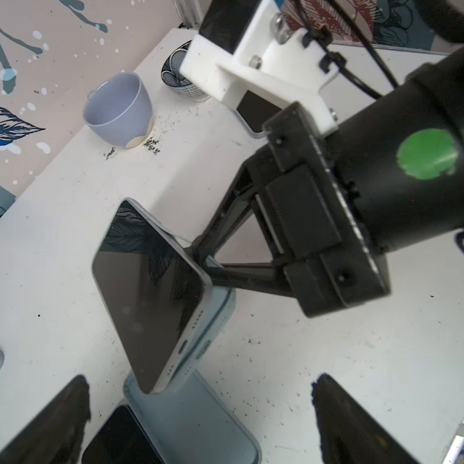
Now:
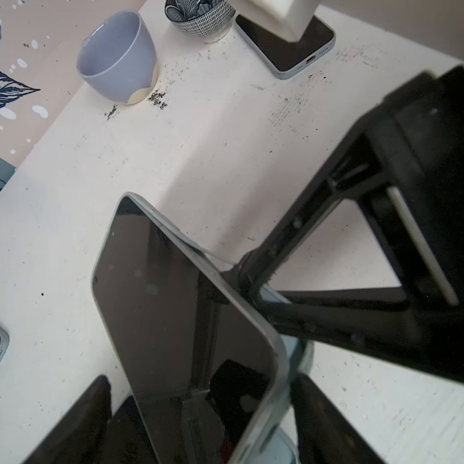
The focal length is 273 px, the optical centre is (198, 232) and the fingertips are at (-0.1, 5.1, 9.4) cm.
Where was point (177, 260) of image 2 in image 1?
[164, 271]
